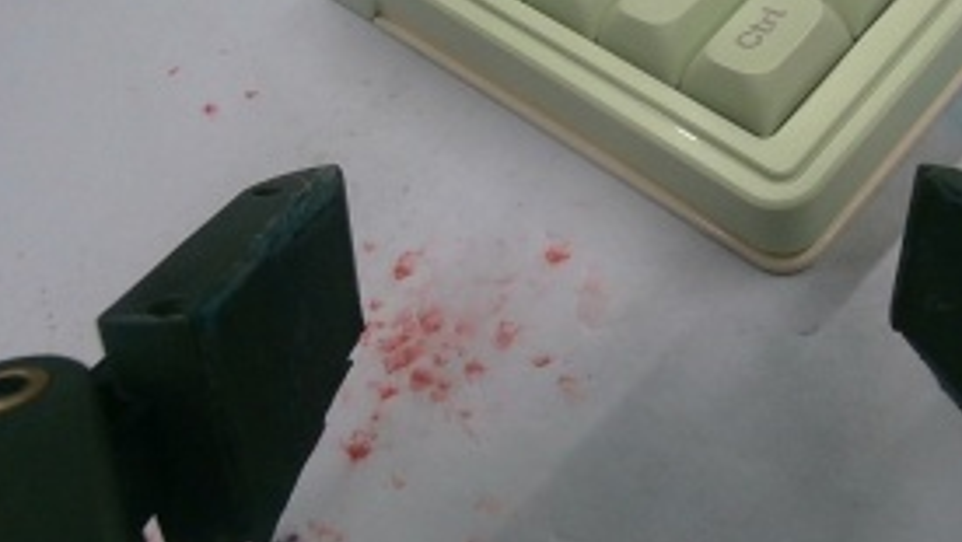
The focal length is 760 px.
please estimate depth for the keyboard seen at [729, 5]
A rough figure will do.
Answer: 13 centimeters
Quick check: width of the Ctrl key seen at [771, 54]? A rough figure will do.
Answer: 2 centimeters
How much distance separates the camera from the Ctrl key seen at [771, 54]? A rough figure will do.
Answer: 11 centimeters
